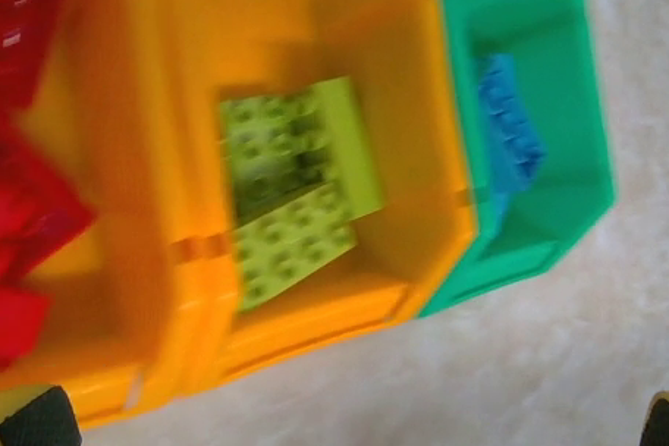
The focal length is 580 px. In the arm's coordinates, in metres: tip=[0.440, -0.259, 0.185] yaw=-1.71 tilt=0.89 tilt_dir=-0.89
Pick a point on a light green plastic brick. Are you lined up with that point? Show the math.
Light green plastic brick: pixel (283, 245)
Spot straight below the gripper: (107, 352)
Offset right in the image ≈ 0.067 m
Offset up in the image ≈ 0.040 m
Image right, in the arm's axes = (cos(yaw), sin(yaw)) = (cos(-1.71), sin(-1.71)) = (-0.139, -0.990)
Image up, in the arm's axes = (-sin(yaw), cos(yaw)) = (0.990, -0.139)
Move = offset right × image right + offset up × image up = 0.067 × (-0.139, -0.990) + 0.040 × (0.990, -0.139) = (0.030, -0.072) m
Target = tip + move = (0.440, -0.259) + (0.030, -0.072) = (0.470, -0.331) m
Distance to move = √(0.030² + (-0.072)²) = 0.078 m
Lined up (within 0.02 m)? 0.078 ≥ 0.02, so no
